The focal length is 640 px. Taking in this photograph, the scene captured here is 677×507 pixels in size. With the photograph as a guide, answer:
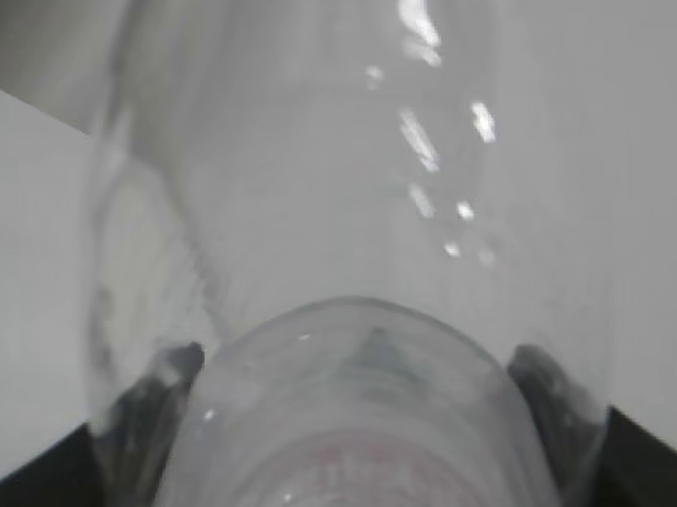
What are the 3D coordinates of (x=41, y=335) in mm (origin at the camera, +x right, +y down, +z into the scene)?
(-252, 69, 557)

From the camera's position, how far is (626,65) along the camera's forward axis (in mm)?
407

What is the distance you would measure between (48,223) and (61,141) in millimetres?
221

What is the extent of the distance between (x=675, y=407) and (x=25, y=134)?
2.520 ft

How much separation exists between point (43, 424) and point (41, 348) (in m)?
0.078

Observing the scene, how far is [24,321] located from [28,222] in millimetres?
154

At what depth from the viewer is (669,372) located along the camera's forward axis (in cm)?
41.8

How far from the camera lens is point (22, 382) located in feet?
1.659

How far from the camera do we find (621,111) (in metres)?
0.411

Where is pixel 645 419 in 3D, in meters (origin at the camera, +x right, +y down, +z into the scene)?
(0.201, 0.109, 0.421)

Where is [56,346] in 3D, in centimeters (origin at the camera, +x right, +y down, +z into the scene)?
(-24.1, 7.9, 56.1)

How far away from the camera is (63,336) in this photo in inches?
22.69

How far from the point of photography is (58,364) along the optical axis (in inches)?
21.53

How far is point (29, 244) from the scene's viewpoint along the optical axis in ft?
2.108

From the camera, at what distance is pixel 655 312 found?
42.6cm

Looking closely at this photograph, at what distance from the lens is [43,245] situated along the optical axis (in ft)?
2.160

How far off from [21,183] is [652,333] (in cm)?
64.5
